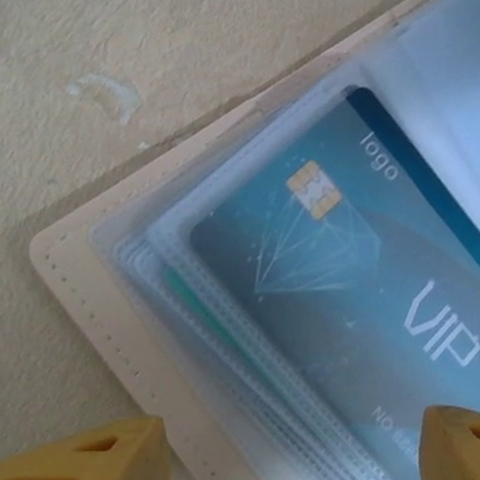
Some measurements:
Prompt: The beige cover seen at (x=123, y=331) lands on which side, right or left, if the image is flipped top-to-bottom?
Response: Left

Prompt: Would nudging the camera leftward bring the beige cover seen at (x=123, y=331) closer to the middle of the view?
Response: Yes

